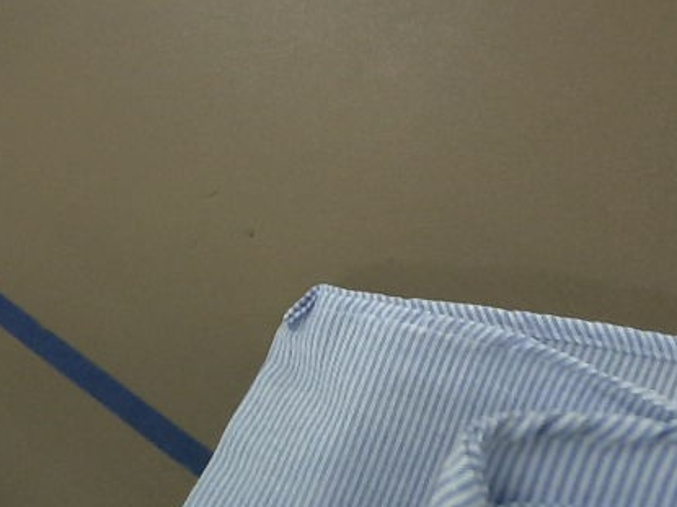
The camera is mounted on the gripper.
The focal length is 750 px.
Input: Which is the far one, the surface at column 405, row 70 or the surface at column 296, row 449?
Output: the surface at column 405, row 70
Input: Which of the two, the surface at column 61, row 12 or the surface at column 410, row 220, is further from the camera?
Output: the surface at column 61, row 12
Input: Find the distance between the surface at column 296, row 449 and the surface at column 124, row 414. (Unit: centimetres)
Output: roughly 7.8 cm
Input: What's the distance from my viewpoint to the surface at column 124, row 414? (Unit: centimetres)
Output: roughly 26.0 cm
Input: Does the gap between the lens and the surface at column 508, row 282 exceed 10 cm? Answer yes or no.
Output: yes
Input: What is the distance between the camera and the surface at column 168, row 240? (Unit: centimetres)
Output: roughly 26.2 cm
